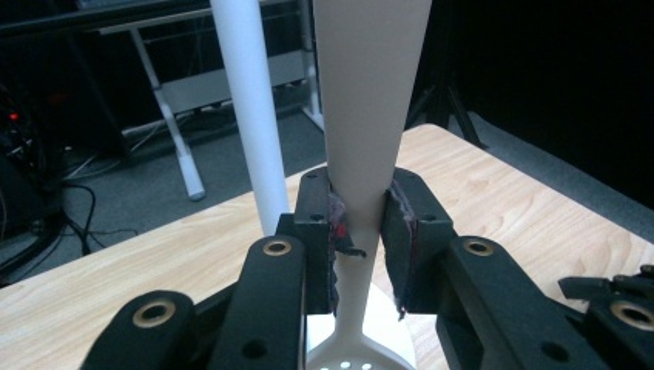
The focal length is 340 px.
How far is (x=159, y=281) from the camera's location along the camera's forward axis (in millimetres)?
409

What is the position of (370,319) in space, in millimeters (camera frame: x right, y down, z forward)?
(45, 137, 340)

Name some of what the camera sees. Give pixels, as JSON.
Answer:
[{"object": "white rack pole", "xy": [246, 108]}]

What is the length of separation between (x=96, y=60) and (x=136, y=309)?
2.059 metres

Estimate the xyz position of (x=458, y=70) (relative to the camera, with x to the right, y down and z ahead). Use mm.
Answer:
(683, -598, 1730)

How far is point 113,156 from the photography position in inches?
65.43

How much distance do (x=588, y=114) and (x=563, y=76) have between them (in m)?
0.179

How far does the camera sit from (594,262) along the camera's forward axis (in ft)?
1.266

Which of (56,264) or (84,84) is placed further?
(84,84)

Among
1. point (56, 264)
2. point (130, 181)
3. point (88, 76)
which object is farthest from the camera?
point (130, 181)

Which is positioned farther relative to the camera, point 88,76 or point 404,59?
point 88,76

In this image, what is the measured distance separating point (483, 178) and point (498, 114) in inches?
51.25

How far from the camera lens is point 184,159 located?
5.126ft

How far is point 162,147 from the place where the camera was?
1.792 m

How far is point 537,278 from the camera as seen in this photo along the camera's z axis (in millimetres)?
376

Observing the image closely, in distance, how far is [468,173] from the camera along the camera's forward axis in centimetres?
52.9

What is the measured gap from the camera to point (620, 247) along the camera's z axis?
399 millimetres

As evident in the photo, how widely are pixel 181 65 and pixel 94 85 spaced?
40.0cm
